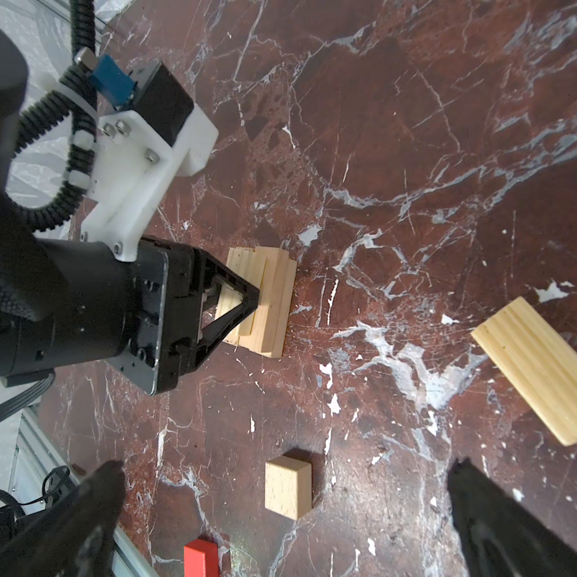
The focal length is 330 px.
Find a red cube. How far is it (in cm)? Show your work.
Location: (201, 557)
Endpoints: (183, 557), (219, 557)
Apparent size = 219 - 183 = 36 px
Physical size ≈ 3.3 cm
Distance = focal length · physical size / apparent size = 330 · 3.3 / 36 = 30.2 cm
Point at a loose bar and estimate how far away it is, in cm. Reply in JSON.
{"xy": [550, 371], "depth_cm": 15.3}
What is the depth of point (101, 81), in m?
0.149
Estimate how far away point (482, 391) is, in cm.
18.0
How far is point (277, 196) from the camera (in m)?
0.292
